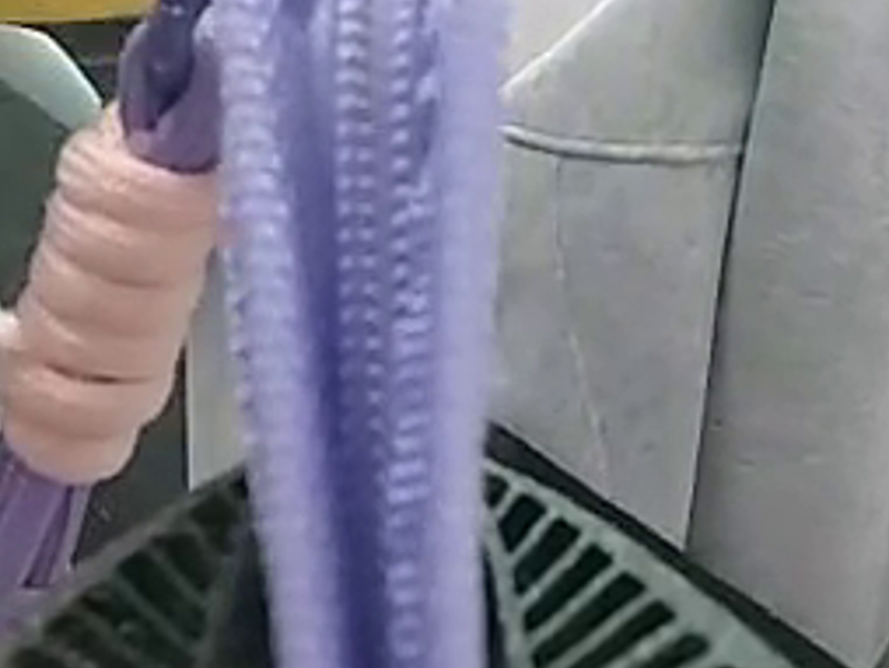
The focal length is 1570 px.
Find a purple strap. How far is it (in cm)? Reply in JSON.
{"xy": [362, 12], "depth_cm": 10.9}
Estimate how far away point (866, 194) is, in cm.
59.9
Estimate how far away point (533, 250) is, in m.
0.627
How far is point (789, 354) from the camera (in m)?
0.616
